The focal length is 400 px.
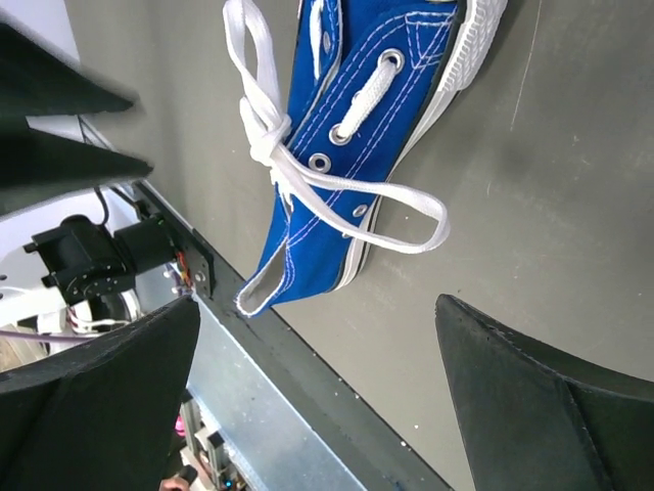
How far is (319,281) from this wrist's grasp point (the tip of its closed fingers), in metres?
0.10

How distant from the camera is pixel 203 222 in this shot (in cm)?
45.4

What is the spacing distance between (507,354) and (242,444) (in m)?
0.70

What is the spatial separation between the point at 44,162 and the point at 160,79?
226 millimetres

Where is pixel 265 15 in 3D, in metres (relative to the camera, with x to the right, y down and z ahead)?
(-0.039, -0.146, 0.250)

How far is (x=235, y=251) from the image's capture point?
422 mm

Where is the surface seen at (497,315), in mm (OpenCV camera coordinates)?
(91, 36, 214)

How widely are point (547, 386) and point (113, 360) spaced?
0.295 feet

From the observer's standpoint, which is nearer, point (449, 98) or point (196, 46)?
point (449, 98)

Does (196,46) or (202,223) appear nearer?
(196,46)

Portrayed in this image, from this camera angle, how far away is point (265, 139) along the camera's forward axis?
0.17m

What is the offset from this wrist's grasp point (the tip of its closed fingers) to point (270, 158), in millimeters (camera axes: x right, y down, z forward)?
(-21, -59, 24)

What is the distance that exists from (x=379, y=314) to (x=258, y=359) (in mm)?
245

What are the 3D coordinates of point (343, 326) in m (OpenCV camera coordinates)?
(0.014, 0.064, 0.327)

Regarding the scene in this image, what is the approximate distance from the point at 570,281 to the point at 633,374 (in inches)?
1.88

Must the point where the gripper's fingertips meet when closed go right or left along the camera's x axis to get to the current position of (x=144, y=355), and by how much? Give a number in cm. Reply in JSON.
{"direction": "left", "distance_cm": 4.3}

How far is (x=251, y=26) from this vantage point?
18.9 centimetres

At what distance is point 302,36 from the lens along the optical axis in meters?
0.19

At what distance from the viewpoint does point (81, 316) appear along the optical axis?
30.27 inches

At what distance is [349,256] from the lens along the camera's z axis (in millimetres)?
246

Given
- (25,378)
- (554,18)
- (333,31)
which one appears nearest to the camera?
(25,378)

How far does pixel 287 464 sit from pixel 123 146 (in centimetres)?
50.3

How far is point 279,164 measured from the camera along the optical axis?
0.17 meters

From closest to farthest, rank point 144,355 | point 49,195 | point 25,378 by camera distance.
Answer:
point 25,378
point 144,355
point 49,195

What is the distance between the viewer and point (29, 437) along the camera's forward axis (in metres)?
0.06

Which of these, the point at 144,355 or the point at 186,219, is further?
the point at 186,219

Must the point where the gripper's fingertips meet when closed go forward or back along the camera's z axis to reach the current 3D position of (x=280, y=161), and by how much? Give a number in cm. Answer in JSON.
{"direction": "forward", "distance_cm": 2.4}
